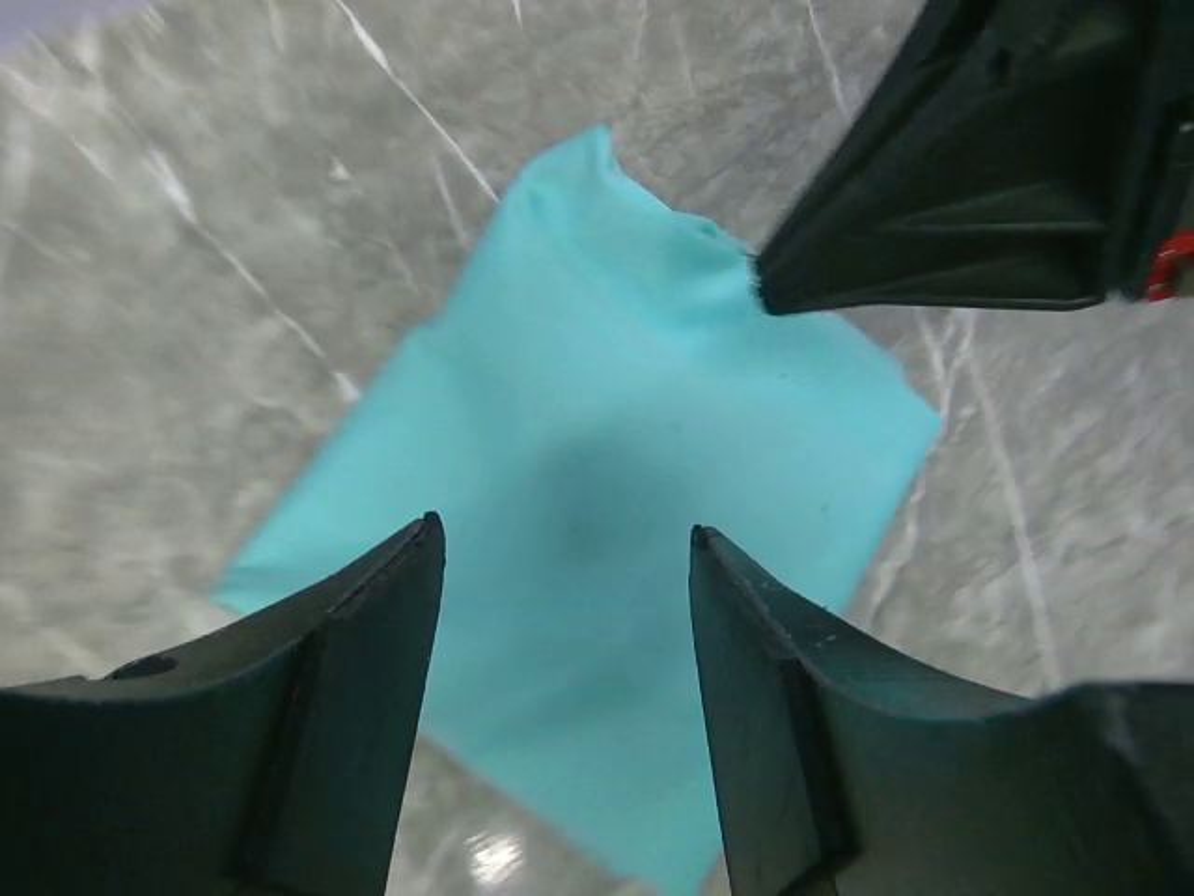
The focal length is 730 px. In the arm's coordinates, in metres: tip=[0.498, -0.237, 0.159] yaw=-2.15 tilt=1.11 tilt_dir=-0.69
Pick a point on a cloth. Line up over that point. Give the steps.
Cloth: at (603, 396)
Going straight down, the gripper lands at: (505, 570)
Error right in the image: about 0.034 m
Error up in the image: about 0.068 m
Image right, in the arm's axes = (cos(yaw), sin(yaw)) = (cos(-2.15), sin(-2.15)) = (-0.547, -0.837)
Image up, in the arm's axes = (-sin(yaw), cos(yaw)) = (0.837, -0.547)
Move = error right * image right + error up * image up = 0.034 * (-0.547, -0.837) + 0.068 * (0.837, -0.547) = (0.038, -0.066) m
New position = tip + move = (0.498, -0.237) + (0.038, -0.066) = (0.536, -0.303) m
Distance to move = sqrt(0.038^2 + (-0.066)^2) = 0.076 m
Lined up before moving (within 0.02 m)? 0.076 >= 0.02, so no
